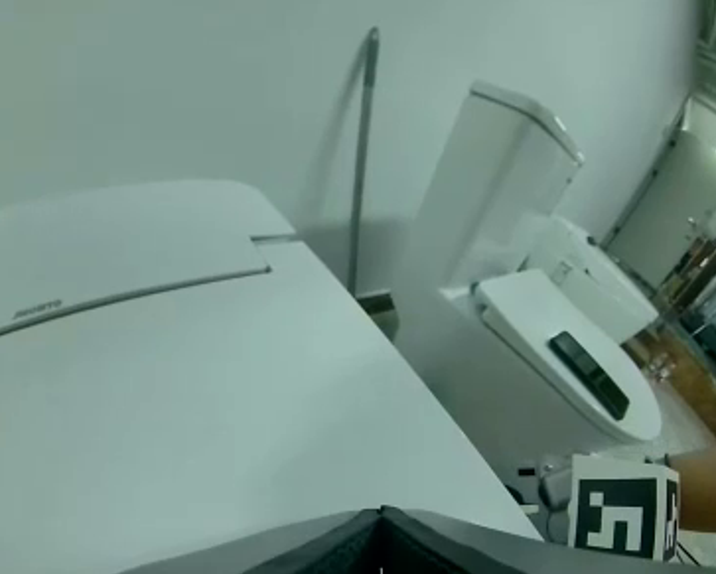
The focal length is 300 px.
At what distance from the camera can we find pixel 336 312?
23.0 cm

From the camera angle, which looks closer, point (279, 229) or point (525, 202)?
point (279, 229)

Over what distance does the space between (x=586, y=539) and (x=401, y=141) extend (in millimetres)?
812

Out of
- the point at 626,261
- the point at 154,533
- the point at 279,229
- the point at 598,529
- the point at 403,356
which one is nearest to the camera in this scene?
the point at 154,533

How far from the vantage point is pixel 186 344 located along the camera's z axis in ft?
0.547

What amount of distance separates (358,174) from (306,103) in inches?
6.91

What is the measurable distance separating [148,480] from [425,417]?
0.159 metres

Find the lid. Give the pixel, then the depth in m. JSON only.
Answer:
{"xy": [105, 387], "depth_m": 0.127}

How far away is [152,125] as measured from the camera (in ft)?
1.418

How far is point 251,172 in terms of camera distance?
23.11 inches

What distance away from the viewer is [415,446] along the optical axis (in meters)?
0.156

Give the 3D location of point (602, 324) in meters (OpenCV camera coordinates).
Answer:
(1.112, 0.117, 1.129)

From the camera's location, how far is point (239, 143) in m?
0.540

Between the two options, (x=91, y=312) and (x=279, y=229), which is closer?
(x=91, y=312)

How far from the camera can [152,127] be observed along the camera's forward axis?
1.423 feet

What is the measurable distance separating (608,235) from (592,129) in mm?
2723

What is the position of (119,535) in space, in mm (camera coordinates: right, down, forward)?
(-103, 96, 78)

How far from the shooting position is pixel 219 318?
19.2cm
